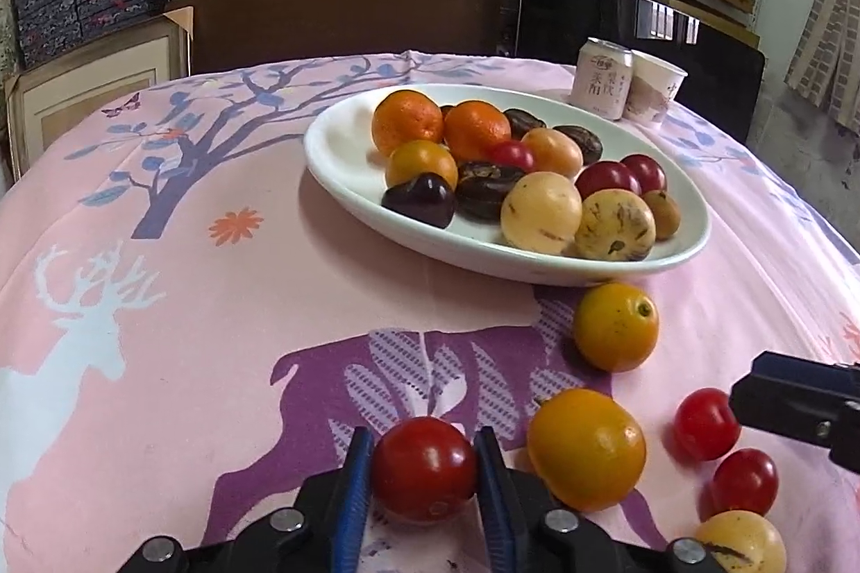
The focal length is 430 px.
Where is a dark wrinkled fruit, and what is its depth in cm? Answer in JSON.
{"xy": [426, 199], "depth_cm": 18.1}
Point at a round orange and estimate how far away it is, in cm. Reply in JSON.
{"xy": [476, 127], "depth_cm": 23.9}
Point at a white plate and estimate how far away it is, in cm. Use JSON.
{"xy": [341, 155], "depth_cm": 24.5}
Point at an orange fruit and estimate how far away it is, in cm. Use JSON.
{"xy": [588, 449], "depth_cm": 11.6}
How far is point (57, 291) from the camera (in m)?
0.170
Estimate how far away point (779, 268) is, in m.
0.236
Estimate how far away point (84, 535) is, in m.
0.100
